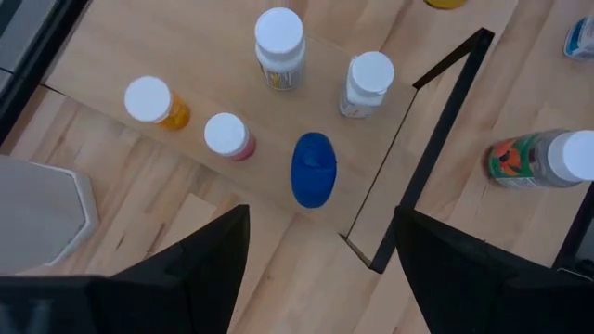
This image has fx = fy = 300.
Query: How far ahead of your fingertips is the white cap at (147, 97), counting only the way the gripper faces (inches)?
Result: about 7.7 in
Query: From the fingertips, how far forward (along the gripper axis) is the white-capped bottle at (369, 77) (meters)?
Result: about 0.191 m
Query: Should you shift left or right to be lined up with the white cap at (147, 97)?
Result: left
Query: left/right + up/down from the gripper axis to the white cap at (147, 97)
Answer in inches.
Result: 6.2 in to the left and 0.9 in up
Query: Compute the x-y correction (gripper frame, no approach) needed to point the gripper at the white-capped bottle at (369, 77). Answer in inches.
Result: 2.1 in to the right and 1.6 in up
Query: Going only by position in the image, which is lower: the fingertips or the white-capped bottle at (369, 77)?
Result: the fingertips
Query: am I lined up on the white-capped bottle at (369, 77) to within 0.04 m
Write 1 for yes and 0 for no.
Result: 0
